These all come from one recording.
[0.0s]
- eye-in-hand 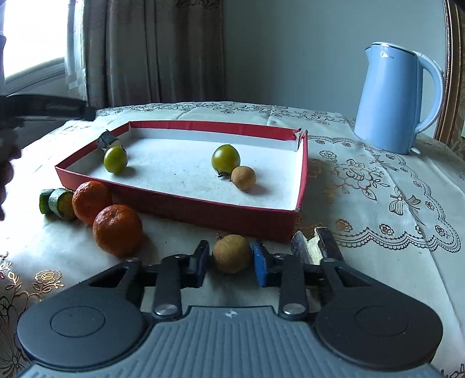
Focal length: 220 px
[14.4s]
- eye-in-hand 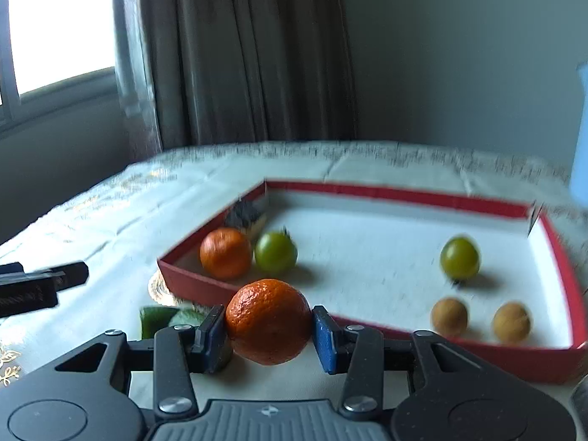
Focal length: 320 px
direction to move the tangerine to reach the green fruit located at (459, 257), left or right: right
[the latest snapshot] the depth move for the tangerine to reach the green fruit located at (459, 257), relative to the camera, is farther
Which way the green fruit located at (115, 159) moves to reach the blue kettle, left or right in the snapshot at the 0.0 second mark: right.
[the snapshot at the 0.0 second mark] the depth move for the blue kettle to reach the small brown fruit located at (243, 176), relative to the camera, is closer
